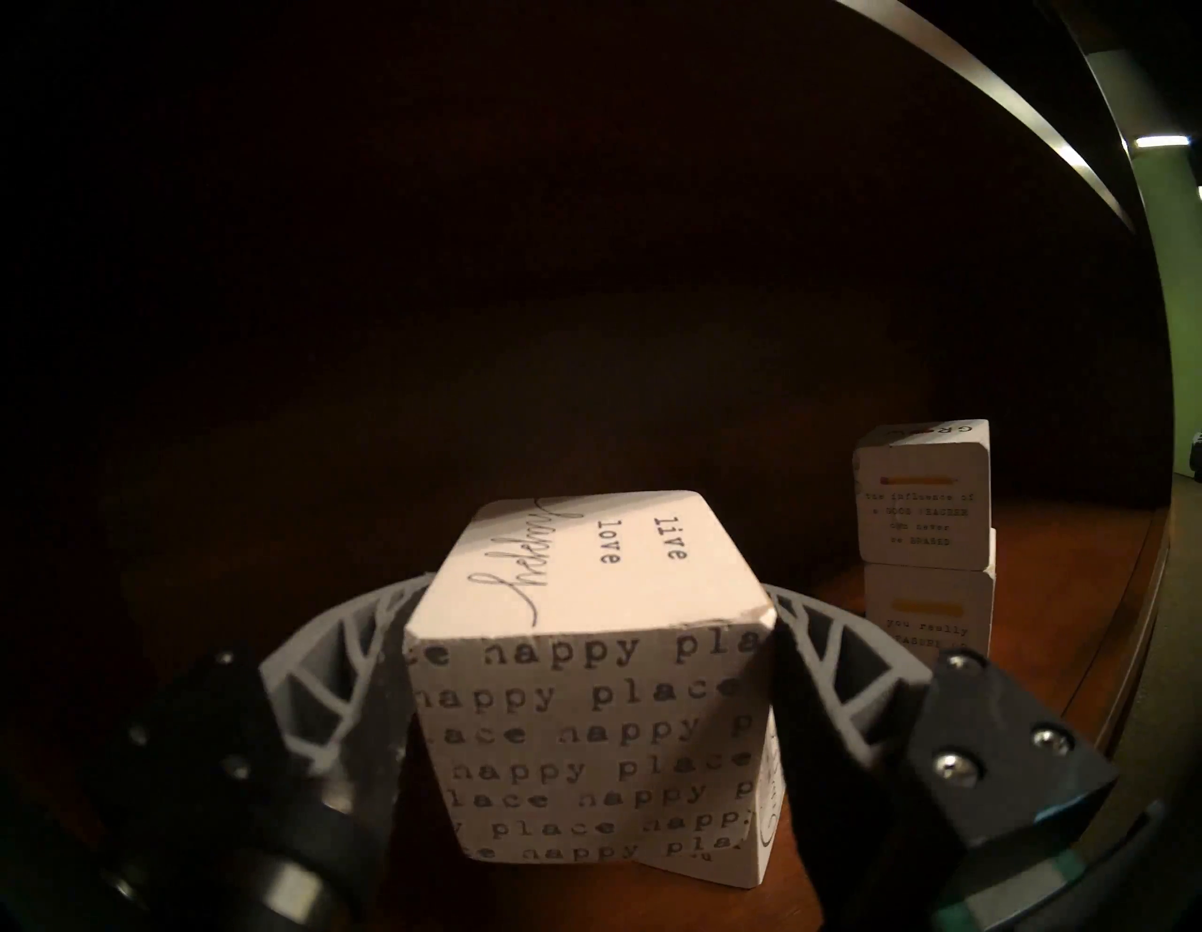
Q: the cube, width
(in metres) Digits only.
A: 0.070
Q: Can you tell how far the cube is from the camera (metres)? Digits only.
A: 0.086
